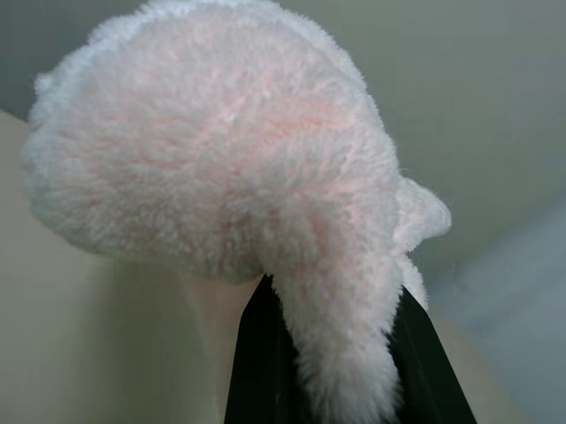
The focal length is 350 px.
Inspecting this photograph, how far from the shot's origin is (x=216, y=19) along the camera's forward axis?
72 mm

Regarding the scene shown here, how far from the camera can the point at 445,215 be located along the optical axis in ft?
0.41

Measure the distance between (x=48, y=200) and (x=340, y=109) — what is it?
62 millimetres

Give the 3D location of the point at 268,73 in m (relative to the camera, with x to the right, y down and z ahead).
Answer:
(-0.003, -0.028, 0.070)

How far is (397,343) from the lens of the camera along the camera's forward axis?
0.06m

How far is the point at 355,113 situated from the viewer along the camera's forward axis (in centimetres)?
7.0

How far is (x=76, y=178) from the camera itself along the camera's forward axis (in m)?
0.07

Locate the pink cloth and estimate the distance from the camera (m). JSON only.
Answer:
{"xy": [231, 150], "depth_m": 0.067}

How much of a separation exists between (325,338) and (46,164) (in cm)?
6.4

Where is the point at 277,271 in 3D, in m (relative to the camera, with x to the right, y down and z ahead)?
(-0.001, 0.011, 0.064)

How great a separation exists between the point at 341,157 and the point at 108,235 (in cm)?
4.8

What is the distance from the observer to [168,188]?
6.8 centimetres

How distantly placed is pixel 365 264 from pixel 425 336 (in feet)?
0.06

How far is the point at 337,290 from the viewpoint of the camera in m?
0.06

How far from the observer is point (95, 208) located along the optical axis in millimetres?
70
